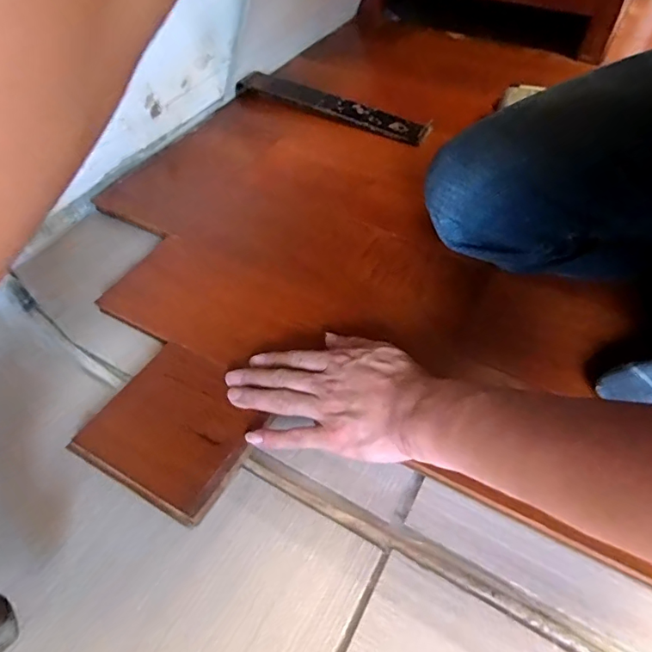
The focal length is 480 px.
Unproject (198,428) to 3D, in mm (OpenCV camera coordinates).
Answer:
(-111, 89, 421)

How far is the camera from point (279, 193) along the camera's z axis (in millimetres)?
623

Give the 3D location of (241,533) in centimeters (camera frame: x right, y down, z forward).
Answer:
(-6.6, 16.1, 37.7)

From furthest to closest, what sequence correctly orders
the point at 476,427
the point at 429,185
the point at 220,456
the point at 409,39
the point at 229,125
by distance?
the point at 409,39 → the point at 229,125 → the point at 429,185 → the point at 220,456 → the point at 476,427

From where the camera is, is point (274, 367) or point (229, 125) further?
point (229, 125)

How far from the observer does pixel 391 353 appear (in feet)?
1.351

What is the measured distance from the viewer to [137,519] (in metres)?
0.387

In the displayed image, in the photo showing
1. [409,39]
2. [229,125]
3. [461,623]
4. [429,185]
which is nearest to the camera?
[461,623]

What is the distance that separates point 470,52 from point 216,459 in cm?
89.4

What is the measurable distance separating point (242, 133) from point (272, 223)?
0.643 ft

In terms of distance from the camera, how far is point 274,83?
79.0cm

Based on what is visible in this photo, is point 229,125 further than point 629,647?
Yes

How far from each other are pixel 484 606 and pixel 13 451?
390 millimetres

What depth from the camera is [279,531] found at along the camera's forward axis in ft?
1.238

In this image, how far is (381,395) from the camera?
0.387m

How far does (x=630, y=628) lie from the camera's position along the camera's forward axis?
13.49 inches

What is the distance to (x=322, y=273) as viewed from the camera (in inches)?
20.98

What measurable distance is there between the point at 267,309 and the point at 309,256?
88mm

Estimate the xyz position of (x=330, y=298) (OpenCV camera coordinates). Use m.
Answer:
(0.005, -0.029, 0.512)

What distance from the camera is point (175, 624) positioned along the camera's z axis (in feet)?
1.109

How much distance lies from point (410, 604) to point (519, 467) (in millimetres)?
144

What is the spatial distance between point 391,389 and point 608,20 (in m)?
0.838

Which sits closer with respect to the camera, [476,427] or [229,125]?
[476,427]
